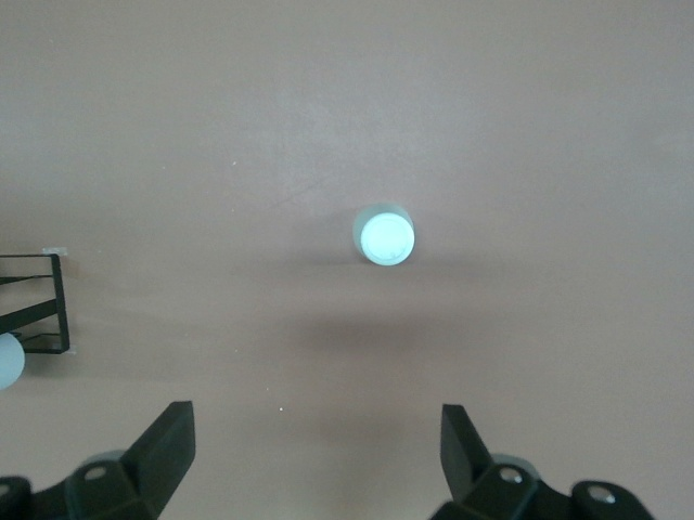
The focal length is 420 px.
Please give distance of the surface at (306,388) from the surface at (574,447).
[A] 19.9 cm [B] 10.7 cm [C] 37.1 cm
C
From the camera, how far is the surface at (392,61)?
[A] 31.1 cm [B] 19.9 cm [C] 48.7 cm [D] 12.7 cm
C
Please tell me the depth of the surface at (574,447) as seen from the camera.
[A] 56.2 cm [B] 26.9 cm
A
